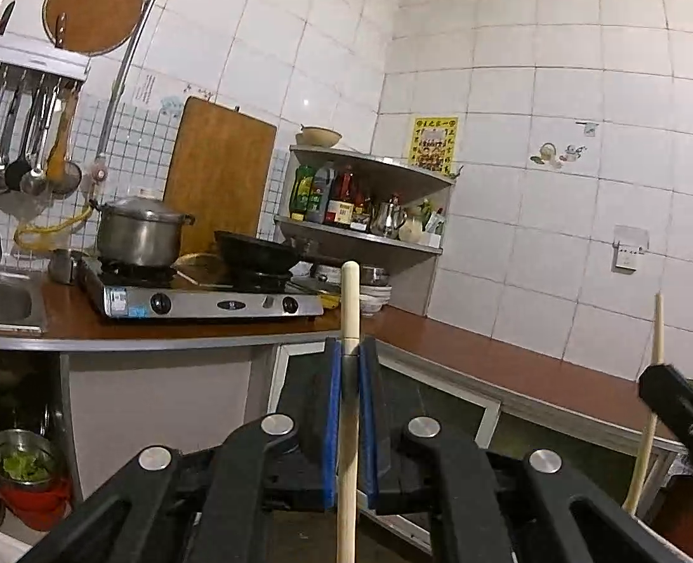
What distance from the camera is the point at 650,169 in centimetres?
113.1

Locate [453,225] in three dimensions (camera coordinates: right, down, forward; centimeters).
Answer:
(48.0, -24.7, 170.5)

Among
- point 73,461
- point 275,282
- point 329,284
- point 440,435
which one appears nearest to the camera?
point 440,435

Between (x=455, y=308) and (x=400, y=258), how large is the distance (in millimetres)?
369

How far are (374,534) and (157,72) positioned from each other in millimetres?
1801

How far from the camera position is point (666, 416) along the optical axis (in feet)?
0.358

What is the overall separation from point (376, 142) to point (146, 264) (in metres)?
1.462

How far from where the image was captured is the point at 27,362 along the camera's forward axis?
0.657 metres

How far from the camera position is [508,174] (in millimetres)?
1538

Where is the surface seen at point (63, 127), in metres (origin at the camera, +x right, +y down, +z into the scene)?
(-0.872, -0.453, 0.900)

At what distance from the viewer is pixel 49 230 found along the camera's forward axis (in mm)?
959

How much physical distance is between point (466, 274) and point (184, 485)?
1688 mm

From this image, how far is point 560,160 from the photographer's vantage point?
1383 millimetres

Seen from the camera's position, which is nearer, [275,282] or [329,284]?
[275,282]

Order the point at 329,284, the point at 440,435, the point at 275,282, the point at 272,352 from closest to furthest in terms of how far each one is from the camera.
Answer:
the point at 440,435 → the point at 272,352 → the point at 275,282 → the point at 329,284

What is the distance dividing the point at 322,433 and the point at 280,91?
170.1cm

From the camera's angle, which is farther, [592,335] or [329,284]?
[329,284]

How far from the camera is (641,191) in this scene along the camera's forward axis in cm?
116.2

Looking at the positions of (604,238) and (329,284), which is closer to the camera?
(604,238)

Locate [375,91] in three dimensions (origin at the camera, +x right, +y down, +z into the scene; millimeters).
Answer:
(157, -1031, 1954)

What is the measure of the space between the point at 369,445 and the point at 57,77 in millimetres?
1299

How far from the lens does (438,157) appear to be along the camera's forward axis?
1764 millimetres

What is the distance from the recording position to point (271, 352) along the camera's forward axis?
1091 millimetres
